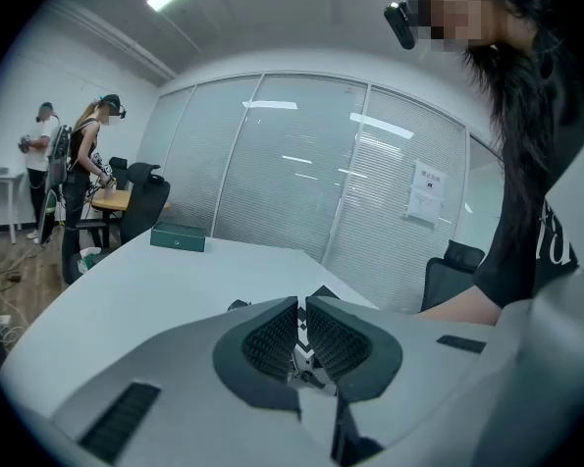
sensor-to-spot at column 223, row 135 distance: 48.6 inches
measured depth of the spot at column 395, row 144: 36.0 inches
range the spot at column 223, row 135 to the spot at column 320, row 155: 38.9 inches
